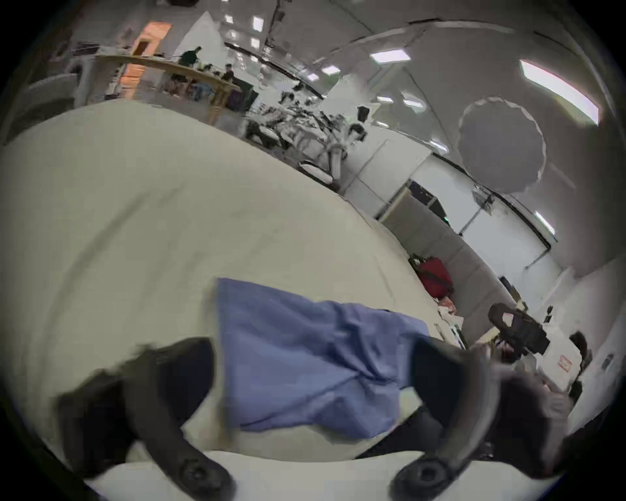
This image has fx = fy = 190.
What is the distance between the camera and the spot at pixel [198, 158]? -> 383 millimetres
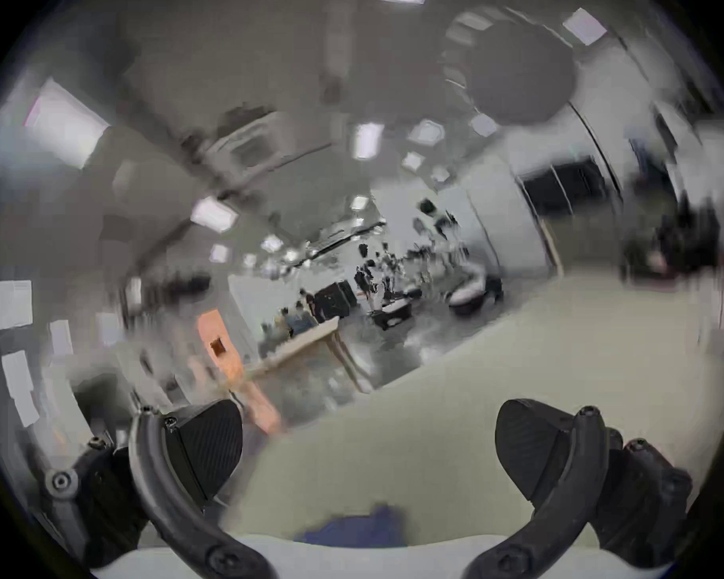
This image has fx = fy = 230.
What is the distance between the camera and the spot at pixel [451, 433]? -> 526 millimetres
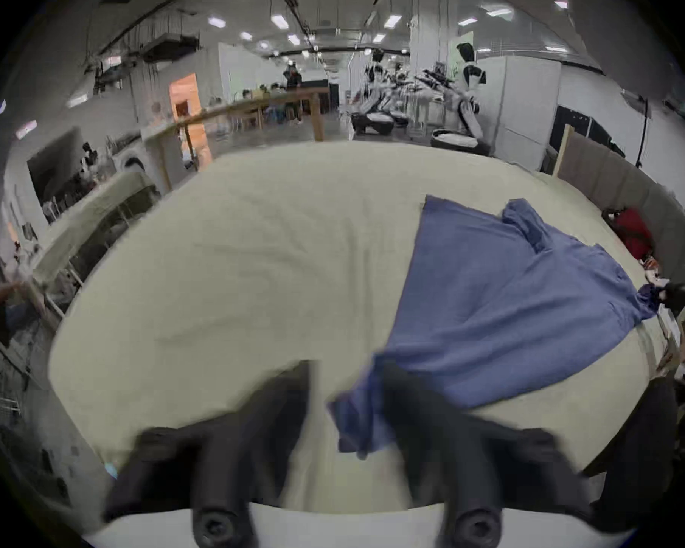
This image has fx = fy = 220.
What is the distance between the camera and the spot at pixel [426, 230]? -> 344 millimetres
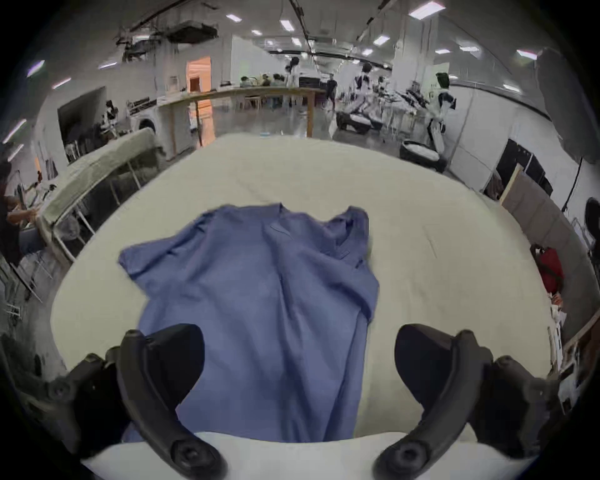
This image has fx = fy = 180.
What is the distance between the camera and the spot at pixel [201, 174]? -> 485 millimetres
